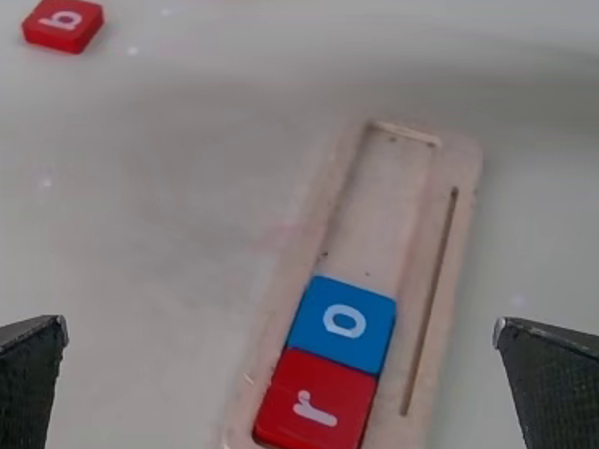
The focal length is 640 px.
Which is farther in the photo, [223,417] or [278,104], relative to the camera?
[278,104]

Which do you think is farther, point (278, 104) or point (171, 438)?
point (278, 104)

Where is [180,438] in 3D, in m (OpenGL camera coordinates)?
(-0.037, -0.067, -0.191)

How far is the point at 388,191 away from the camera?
10.45 inches

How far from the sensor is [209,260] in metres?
0.237

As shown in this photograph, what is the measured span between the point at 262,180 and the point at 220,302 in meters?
0.062

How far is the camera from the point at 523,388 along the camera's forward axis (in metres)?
0.097

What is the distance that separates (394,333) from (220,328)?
60 millimetres

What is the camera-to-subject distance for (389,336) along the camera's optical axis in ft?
0.713

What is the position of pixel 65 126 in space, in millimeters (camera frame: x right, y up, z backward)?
(-100, 42, -270)

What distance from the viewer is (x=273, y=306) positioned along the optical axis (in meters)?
0.222

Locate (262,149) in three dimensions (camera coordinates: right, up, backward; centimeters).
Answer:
(-1.6, 3.1, -27.5)

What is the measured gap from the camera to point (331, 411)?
0.637ft

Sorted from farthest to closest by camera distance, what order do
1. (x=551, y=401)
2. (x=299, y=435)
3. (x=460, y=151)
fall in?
(x=460, y=151), (x=299, y=435), (x=551, y=401)

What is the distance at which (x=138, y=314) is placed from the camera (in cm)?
21.8

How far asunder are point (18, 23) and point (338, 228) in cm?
18.9

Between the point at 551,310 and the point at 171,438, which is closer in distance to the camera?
the point at 171,438

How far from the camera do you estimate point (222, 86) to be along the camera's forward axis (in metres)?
0.298

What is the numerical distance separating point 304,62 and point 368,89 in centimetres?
3.4

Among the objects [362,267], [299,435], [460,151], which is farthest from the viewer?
[460,151]

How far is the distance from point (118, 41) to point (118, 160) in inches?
3.07

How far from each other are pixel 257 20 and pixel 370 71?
64 mm

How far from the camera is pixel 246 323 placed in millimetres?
221
